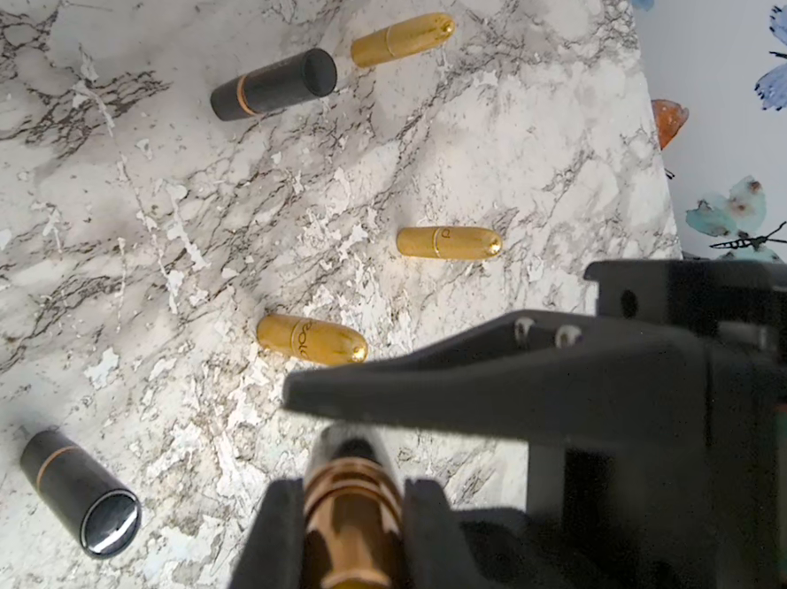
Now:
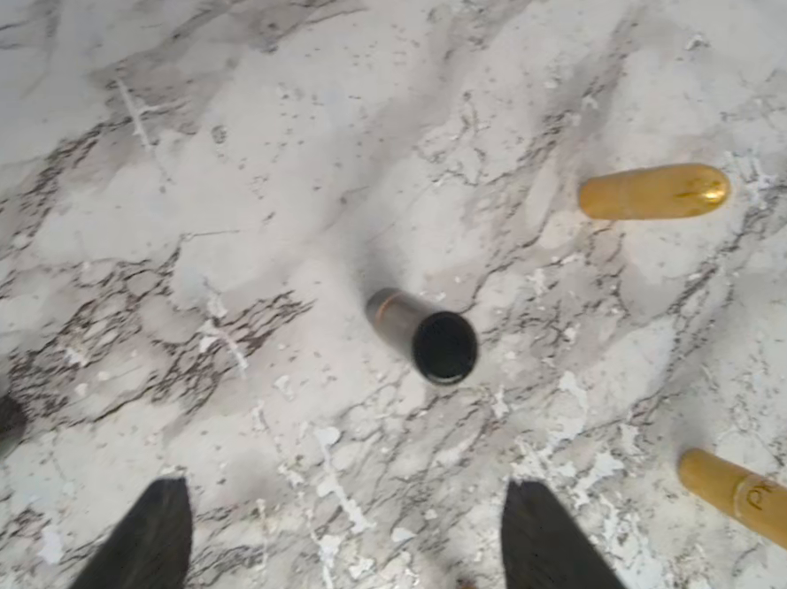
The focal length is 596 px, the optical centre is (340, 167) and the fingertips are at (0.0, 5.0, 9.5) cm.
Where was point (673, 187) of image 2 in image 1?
[422, 25]
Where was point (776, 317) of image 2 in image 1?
[448, 152]
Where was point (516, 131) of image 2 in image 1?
out of view
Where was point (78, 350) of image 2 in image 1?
out of view
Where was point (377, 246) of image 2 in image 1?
[221, 51]
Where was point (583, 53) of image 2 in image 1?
out of view
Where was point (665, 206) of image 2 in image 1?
[414, 41]
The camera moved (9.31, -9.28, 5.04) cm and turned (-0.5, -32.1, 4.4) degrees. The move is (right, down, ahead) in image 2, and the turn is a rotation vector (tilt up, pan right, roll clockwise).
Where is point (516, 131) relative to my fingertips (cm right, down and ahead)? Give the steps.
Same point in image 1: out of view, so can't triangulate
Depth by eye ≈ 26.2 cm
Right of the camera = (x − centre x) × depth ÷ focal length = (516 − 340) × 26.2 ÷ 596 = 7.7 cm
Down from the camera = (y − centre y) × depth ÷ focal length = (131 − 167) × 26.2 ÷ 596 = -1.6 cm
Offset = (right, down, depth) − fingertips = (7.7, -1.6, 26.2) − (0.0, 5.0, 9.5) = (7.7, -6.6, 16.7) cm
Between the fingers? no
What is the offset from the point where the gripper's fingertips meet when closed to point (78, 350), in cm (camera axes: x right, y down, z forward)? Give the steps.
Same point in image 1: out of view, so can't triangulate
Depth by eye ≈ 22.9 cm
Right of the camera ≈ -10.1 cm
Down from the camera ≈ 6.6 cm
Offset = (right, down, depth) − fingertips = (-10.1, 6.6, 22.9) − (0.0, 5.0, 9.5) = (-10.1, 1.6, 13.4) cm
Between the fingers? no
